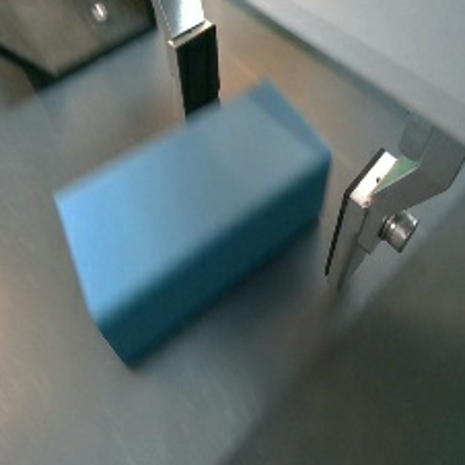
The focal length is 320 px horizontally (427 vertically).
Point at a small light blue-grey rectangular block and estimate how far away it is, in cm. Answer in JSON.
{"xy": [163, 229], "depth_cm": 11.5}
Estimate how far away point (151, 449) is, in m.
0.11
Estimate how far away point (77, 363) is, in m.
0.13
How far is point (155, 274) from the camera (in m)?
0.11
